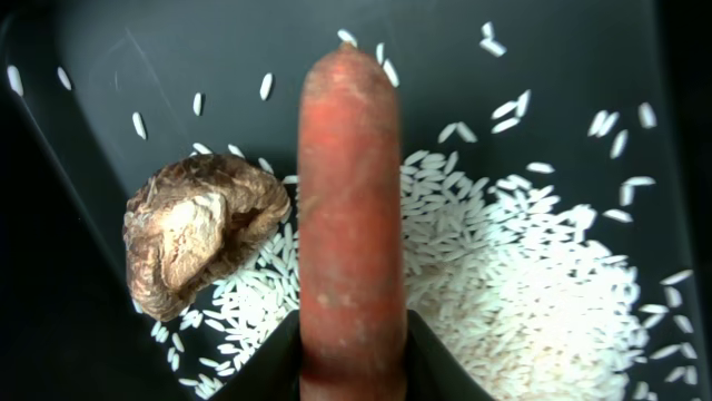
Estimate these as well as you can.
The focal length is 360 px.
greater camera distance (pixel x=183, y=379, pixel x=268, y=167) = pixel x=183, y=379
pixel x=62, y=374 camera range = 102 millimeters
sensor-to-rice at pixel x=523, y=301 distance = 108 millimeters
